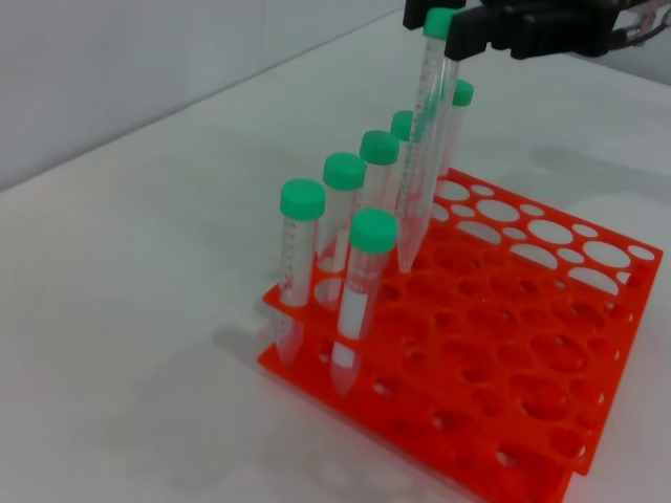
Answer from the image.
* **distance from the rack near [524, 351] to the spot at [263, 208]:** 218 mm
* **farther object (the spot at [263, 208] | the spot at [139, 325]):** the spot at [263, 208]
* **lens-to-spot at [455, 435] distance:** 309 mm
